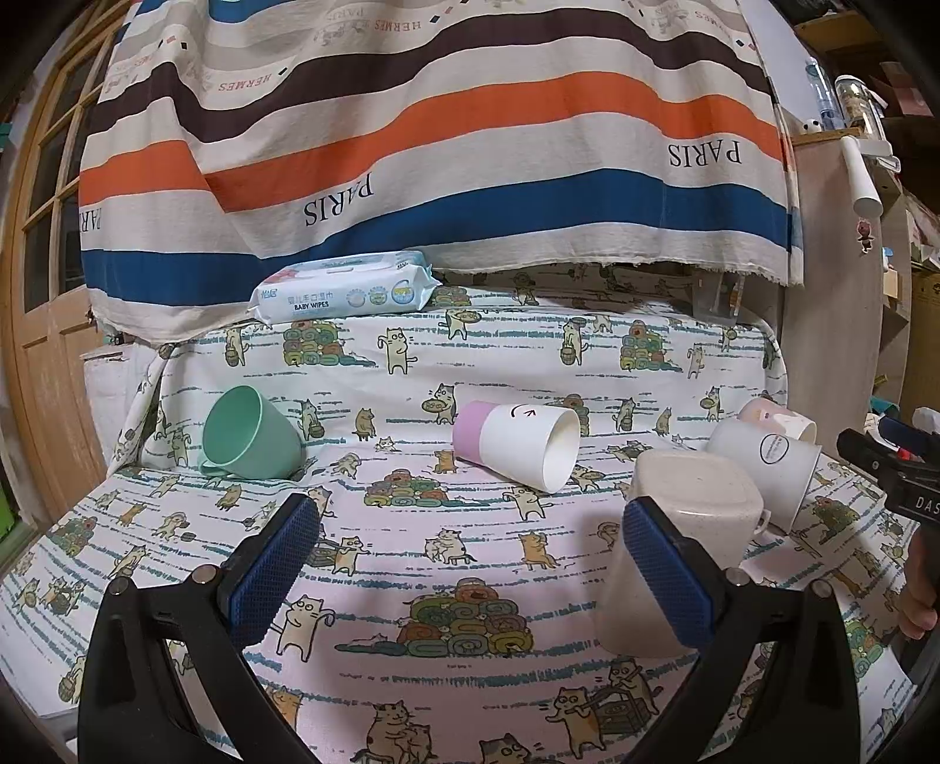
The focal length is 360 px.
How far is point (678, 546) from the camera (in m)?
0.075
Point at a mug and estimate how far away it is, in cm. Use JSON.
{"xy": [265, 444], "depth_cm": 31.0}
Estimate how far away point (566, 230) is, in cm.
38.6
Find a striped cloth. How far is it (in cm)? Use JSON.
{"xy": [259, 136], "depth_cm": 30.0}
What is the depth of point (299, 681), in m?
0.128
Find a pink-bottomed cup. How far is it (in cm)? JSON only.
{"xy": [530, 444], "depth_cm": 29.4}
